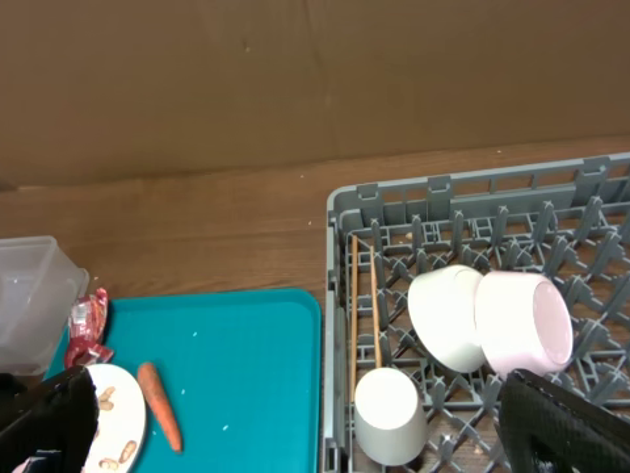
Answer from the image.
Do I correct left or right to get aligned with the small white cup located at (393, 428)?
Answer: right
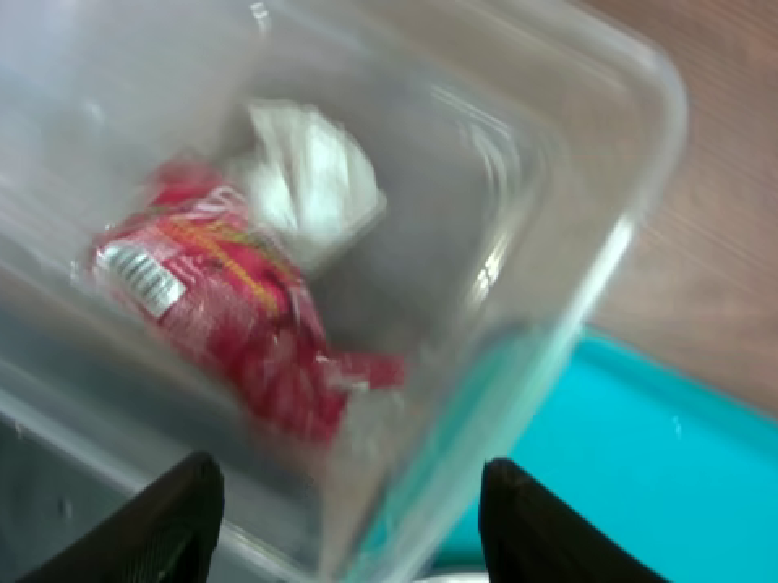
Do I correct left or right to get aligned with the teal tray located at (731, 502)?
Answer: right
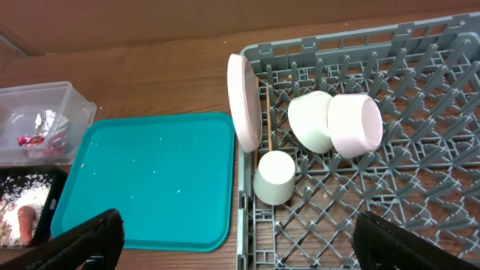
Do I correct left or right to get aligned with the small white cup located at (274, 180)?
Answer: right
